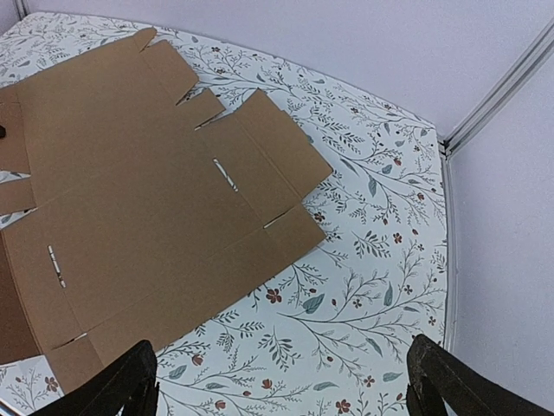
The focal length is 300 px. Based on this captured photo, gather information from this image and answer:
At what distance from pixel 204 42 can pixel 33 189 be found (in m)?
0.426

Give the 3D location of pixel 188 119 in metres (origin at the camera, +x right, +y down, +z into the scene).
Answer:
(-0.138, -0.134, 0.426)

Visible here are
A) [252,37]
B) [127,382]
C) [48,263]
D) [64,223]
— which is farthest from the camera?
[252,37]

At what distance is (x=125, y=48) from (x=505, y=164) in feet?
2.458

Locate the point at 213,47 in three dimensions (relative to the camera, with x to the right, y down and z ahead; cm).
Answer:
(-13.1, -32.0, 52.6)

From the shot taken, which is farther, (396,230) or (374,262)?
(396,230)

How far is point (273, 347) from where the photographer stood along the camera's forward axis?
309 mm

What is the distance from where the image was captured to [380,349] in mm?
333

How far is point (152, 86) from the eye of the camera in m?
0.443

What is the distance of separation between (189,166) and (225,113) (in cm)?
11.6

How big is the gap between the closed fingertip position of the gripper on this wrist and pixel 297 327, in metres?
0.250

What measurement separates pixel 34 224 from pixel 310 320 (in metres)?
0.377

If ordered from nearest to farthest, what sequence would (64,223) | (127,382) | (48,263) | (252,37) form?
(127,382) → (48,263) → (64,223) → (252,37)

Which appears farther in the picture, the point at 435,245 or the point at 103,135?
the point at 435,245

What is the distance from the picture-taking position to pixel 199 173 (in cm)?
38.8

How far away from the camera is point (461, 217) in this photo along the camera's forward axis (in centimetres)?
47.7

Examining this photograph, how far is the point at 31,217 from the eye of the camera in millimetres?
298

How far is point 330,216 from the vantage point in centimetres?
40.7

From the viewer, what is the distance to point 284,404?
280 mm

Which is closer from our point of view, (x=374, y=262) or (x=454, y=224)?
(x=374, y=262)

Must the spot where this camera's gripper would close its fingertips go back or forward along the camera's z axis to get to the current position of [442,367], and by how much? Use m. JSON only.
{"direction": "back", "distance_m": 0.019}

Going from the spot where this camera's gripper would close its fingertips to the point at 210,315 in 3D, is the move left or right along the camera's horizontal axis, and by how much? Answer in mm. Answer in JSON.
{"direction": "left", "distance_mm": 77}

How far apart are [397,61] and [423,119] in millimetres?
155

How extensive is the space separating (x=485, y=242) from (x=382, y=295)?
0.221 metres

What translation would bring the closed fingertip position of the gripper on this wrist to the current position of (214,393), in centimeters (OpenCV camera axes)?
(-7.0, 14.9, 17.7)

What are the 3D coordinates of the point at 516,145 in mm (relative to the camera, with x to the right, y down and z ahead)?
(417, -108, 394)

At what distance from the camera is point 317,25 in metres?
0.475
